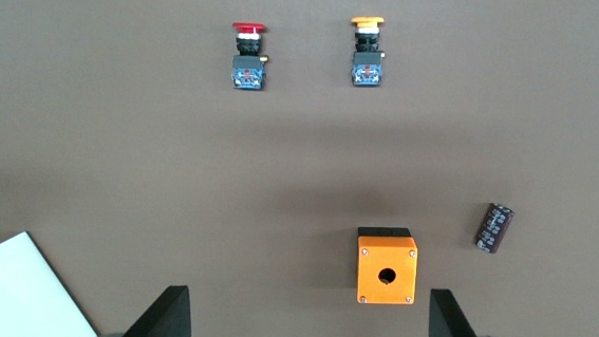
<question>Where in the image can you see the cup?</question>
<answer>not in the image</answer>
